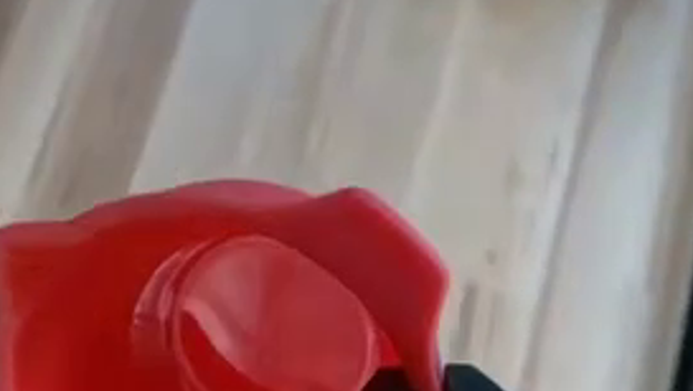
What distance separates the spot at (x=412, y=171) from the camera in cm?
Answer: ~43.6 centimetres
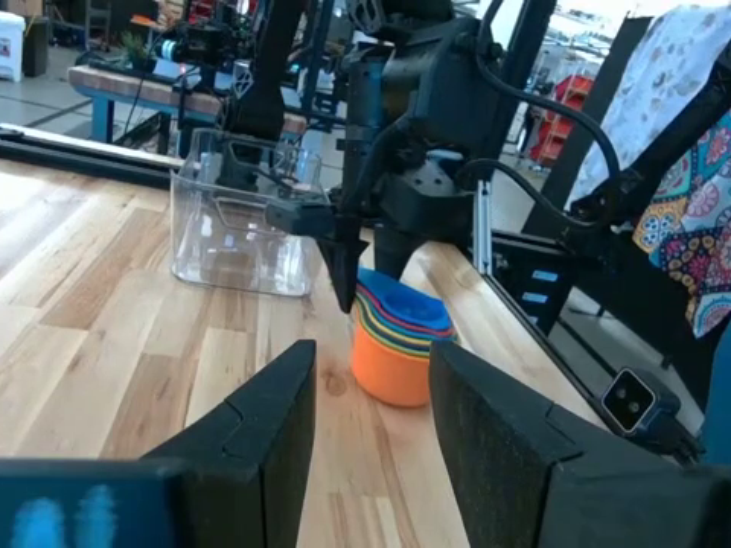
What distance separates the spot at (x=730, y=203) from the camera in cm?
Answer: ~224.9 centimetres
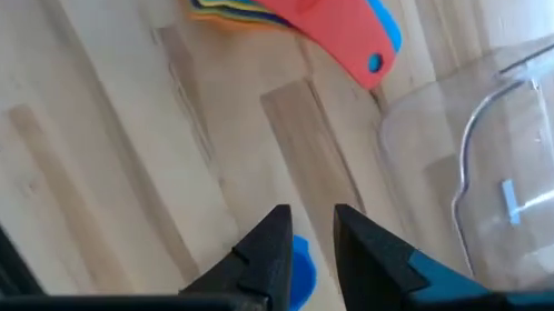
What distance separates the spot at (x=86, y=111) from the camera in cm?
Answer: ~22.7 centimetres
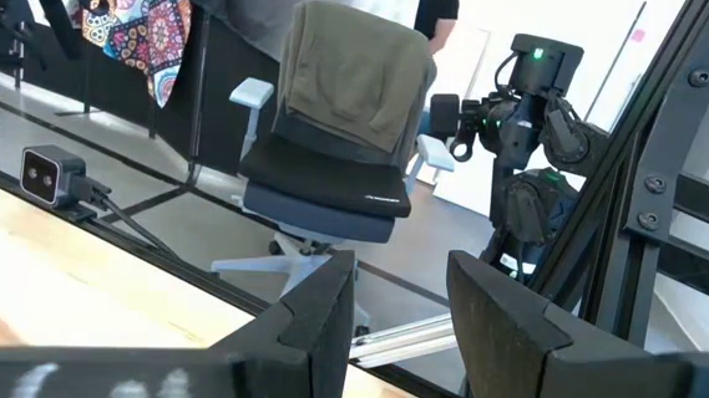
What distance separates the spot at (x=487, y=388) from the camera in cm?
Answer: ~7.9 centimetres
